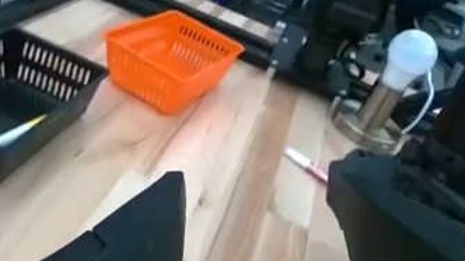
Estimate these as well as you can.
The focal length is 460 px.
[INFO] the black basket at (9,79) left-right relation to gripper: left
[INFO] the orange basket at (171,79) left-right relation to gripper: left
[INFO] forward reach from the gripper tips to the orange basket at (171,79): 35.7 cm
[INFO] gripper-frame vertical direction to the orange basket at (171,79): down
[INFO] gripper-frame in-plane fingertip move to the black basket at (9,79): 22.6 cm left, then 6.3 cm down
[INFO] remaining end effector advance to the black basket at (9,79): 33.7 cm
